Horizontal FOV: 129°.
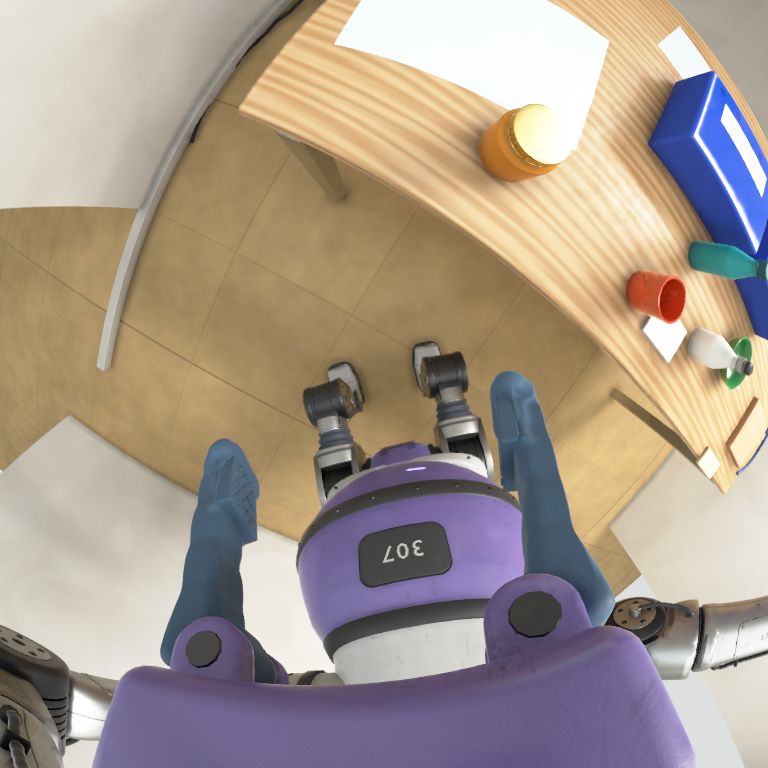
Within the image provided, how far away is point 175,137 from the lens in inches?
33.47

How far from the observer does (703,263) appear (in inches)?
15.47

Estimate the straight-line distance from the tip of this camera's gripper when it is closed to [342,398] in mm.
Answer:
813

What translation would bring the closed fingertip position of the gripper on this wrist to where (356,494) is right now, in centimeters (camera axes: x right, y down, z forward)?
(-3.5, 15.1, 37.4)

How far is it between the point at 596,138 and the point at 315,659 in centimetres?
187.1

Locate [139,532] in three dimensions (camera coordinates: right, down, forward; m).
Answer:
(-1.102, 0.670, 1.153)

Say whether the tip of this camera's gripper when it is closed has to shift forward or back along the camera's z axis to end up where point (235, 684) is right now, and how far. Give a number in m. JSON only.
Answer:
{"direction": "back", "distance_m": 0.100}

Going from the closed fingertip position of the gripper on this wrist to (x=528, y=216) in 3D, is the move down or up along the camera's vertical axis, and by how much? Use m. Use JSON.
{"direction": "up", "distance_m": 0.258}

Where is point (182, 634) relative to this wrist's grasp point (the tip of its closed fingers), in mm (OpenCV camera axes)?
(-36, 33, -84)

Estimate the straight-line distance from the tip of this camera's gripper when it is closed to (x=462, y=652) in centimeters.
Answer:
31.3

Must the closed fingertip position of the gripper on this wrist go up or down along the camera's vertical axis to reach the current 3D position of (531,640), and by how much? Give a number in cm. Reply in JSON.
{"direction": "down", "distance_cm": 2.0}

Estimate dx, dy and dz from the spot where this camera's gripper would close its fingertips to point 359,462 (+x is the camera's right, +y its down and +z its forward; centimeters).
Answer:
(-5.7, 18.4, 73.7)

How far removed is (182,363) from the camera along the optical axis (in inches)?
49.70

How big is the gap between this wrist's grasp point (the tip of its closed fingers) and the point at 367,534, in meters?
0.343

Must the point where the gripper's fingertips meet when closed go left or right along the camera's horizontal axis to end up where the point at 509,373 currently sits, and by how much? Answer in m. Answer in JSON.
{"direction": "right", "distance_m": 0.053}

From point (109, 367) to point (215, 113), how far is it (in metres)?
1.206

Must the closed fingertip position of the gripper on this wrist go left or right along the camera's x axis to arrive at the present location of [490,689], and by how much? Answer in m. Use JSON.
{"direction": "right", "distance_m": 0.020}

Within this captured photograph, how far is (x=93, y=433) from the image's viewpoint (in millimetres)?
1366

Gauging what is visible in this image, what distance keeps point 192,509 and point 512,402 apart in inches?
70.86

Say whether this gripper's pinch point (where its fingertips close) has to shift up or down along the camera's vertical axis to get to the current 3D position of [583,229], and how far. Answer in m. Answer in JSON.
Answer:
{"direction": "up", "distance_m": 0.255}
